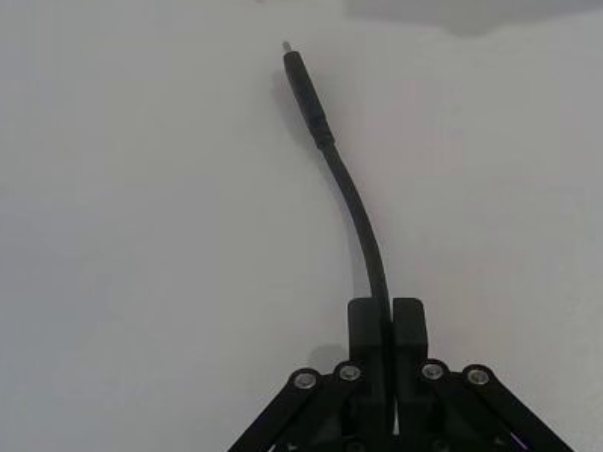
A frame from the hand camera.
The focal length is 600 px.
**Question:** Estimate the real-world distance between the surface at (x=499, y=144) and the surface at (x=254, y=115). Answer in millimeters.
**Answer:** around 92 mm

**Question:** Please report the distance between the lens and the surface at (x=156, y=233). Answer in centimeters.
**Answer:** around 21.5 cm

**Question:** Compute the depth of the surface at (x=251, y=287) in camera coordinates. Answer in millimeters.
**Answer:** around 196 mm

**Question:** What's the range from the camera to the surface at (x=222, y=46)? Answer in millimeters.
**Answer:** around 252 mm

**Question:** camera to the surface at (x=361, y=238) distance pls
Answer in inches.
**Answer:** around 7.4 in

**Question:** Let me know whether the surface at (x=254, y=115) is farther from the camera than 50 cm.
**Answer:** no

